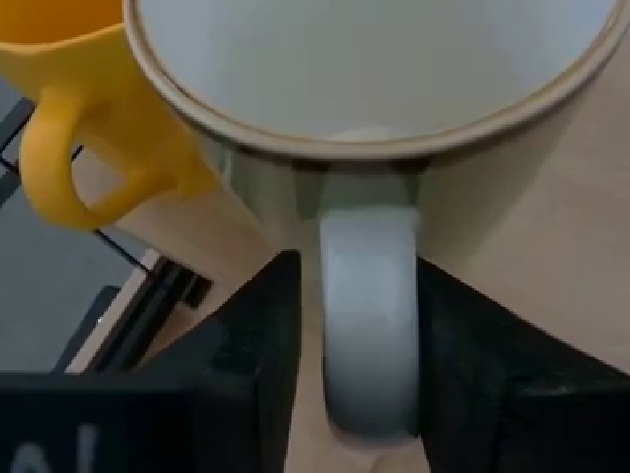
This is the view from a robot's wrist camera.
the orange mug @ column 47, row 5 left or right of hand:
Left.
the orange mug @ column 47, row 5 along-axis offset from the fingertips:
3.3 inches.
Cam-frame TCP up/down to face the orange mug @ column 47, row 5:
Up.
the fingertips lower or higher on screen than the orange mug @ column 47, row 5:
Lower.
